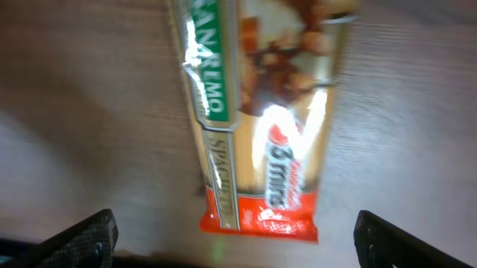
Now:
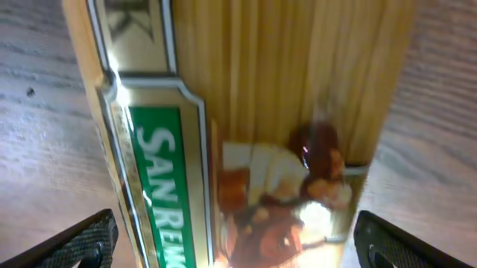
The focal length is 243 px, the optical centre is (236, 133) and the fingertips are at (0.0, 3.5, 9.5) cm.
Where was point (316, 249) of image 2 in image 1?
[311, 93]
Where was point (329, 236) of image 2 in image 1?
[321, 80]
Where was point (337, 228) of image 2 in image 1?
[326, 73]
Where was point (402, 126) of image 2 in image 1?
out of view
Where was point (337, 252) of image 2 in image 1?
[331, 96]
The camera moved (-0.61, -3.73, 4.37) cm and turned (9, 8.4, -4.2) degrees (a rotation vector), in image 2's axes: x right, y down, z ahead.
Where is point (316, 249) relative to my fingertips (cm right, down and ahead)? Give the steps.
In image 1: (311, 93)
Lens distortion: small
Corrected for the turn = (311, 93) rotated by (-9, -8.4, 4.2) degrees = (274, 136)
Disparity in y = 136 - 249 = -113 px
Pixels from centre = 136 - 133 = 3 px
Depth = (focal length × move down - pixels from centre × move ahead) / disparity = (243 × (-3.73) - 3 × 4.37) / (-113) = (-906.39 - 13.11) / (-113) = -919.5 / (-113) = 8.1 cm
Right of the camera = (x - centre x) × depth / focal length = (316 - 236) × 8.1 / 243 = 2.7 cm
Down from the camera = (y - centre y) × depth / focal length = (249 - 133) × 8.1 / 243 = 3.9 cm
From the fingertips = (right, down, depth) - fingertips = (2.7, 3.9, 8.1) - (0.0, 3.5, 9.5) = (2.7, 0.4, -1.4) cm
Would the fingertips close on that exact spot? maybe
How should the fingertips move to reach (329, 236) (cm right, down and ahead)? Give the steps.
In image 1: (321, 80)
Lens distortion: small
Corrected for the turn = (321, 80) rotated by (-9, -8.4, 4.2) degrees = (283, 125)
Disparity in y = 125 - 236 = -111 px
Pixels from centre = 125 - 133 = -8 px
Depth = (focal length × move down - pixels from centre × move ahead) / disparity = (243 × (-3.73) - (-8) × 4.37) / (-111) = (-906.39 - (-34.96)) / (-111) = -871.43 / (-111) = 7.9 cm
Right of the camera = (x - centre x) × depth / focal length = (329 - 236) × 7.9 / 243 = 3.0 cm
Down from the camera = (y - centre y) × depth / focal length = (236 - 133) × 7.9 / 243 = 3.3 cm
From the fingertips = (right, down, depth) - fingertips = (3.0, 3.3, 7.9) - (0.0, 3.5, 9.5) = (3.0, -0.2, -1.6) cm
Would the fingertips close on that exact spot? maybe
